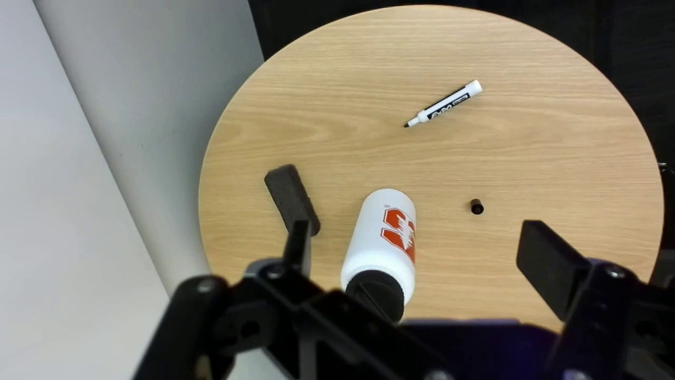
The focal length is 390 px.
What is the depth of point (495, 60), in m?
0.528
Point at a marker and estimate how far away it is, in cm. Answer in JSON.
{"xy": [472, 88], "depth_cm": 53.3}
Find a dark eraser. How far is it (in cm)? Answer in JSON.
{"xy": [285, 186], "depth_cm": 63.5}
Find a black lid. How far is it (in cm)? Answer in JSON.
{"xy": [373, 286], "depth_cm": 41.6}
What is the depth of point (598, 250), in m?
0.605
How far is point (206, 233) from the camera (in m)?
0.726
